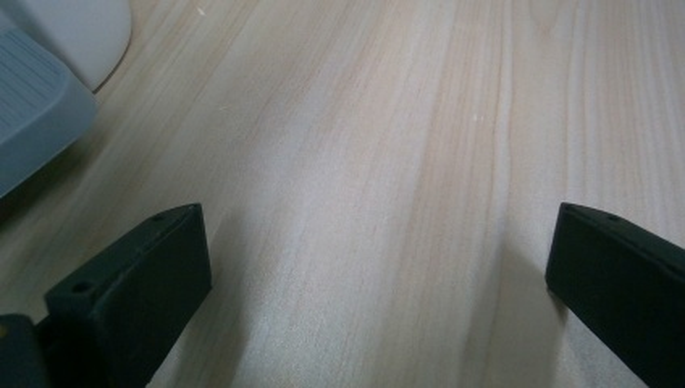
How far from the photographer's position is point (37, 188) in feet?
0.359

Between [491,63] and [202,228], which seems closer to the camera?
[202,228]

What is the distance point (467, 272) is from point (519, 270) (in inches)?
0.59

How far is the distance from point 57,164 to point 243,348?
8.7 centimetres

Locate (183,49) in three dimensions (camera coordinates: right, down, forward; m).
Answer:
(-0.063, -0.057, 0.137)

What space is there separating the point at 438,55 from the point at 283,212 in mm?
87

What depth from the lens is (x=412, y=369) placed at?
88 mm

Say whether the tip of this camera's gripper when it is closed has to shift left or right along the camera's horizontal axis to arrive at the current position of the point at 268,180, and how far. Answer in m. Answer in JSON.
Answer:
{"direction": "left", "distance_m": 0.033}

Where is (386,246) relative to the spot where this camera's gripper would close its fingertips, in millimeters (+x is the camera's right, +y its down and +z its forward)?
(3, 8, -11)

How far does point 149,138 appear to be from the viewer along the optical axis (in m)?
0.118

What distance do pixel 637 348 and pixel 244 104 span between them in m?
0.124

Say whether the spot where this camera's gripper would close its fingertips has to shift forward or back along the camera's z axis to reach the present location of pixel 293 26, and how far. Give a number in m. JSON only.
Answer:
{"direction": "forward", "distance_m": 0.030}

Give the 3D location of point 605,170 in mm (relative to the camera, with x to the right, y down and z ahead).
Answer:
(86, -8, 114)

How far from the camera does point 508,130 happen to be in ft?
0.396

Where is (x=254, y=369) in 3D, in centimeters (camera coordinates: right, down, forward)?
(-2.2, 4.4, 8.8)

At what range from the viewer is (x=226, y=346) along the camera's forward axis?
0.090 m

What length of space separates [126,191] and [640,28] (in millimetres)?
205

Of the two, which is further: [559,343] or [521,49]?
[521,49]

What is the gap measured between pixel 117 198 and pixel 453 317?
0.346ft

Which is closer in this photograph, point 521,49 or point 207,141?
point 207,141

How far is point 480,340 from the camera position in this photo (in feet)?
0.298

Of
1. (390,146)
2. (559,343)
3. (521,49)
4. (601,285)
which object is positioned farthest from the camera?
(521,49)

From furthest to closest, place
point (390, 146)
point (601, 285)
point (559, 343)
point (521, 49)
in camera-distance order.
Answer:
point (521, 49) → point (390, 146) → point (559, 343) → point (601, 285)

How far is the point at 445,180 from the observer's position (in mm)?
112

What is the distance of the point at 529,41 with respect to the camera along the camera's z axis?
0.140 meters

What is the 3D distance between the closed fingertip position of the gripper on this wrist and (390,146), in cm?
2.5

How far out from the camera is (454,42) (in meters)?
0.140
